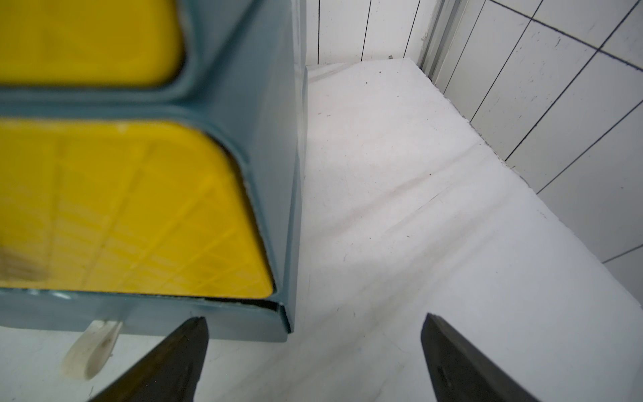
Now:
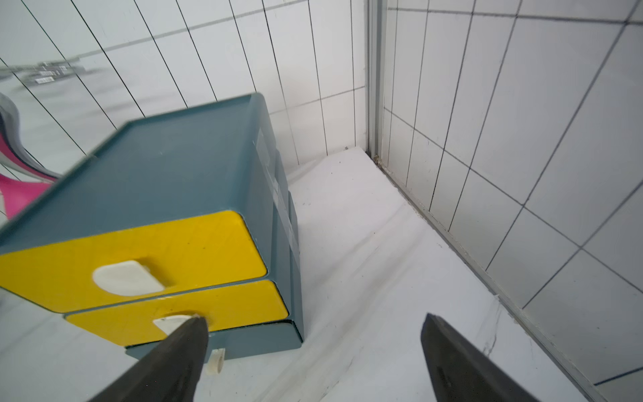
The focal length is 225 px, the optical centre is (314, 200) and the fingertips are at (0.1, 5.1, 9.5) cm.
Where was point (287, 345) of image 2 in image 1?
[261, 334]
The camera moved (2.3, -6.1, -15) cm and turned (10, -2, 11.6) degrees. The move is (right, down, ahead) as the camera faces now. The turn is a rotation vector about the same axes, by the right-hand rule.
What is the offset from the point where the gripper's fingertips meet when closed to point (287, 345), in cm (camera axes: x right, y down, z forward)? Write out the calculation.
Match in image 1: (261, 334)
Lens distortion: small, but non-square pixels can throw off triangulation
Depth by eye ≈ 26.6 cm
Right of the camera ≈ -3.2 cm
Down from the camera ≈ 15.9 cm
Offset = (right, down, depth) − fingertips = (-3.2, 15.9, 26.6) − (0.1, 5.1, 9.5) = (-3.3, 10.8, 17.1) cm
Is that point where the fingertips would close? no
